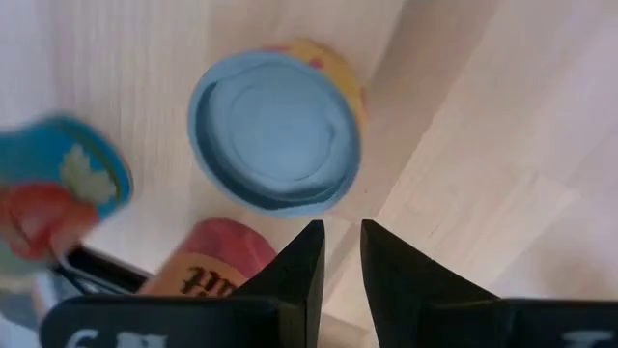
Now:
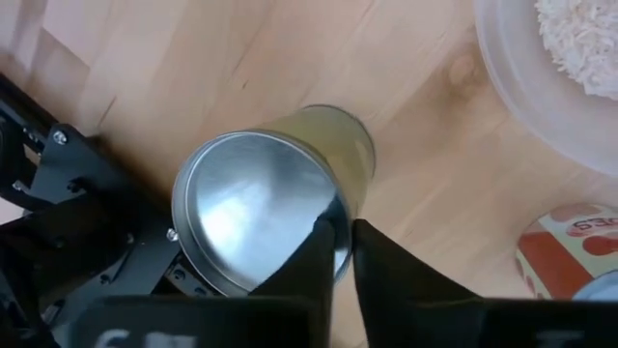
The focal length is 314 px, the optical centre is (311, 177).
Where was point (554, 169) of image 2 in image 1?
out of view
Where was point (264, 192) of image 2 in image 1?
out of view
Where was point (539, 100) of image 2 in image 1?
out of view
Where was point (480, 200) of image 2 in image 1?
out of view
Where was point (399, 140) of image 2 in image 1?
out of view
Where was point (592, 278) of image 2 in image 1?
out of view
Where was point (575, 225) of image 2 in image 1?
out of view
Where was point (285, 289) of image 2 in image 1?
on the gripper
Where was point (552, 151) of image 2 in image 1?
out of view
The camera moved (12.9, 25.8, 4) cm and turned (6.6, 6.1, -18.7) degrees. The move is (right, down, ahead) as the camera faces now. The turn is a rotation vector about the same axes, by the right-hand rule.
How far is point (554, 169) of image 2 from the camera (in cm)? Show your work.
Match in image 1: out of view, so can't triangulate
Depth by eye ≈ 16.4 cm
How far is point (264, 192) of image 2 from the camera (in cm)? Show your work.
Match in image 1: out of view, so can't triangulate
Depth by eye ≈ 11.4 cm
